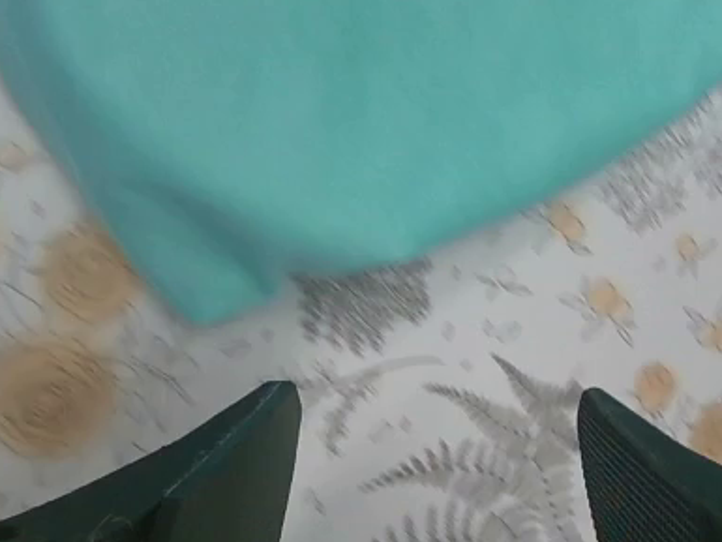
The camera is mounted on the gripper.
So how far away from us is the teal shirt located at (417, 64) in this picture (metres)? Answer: 0.242 metres.
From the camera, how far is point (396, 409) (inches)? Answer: The depth is 10.4 inches.
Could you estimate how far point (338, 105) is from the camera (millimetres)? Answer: Maybe 231 millimetres.
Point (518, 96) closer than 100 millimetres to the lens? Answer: no
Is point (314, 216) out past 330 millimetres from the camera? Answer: no
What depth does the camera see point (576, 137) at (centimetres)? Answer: Depth: 25.2 centimetres.
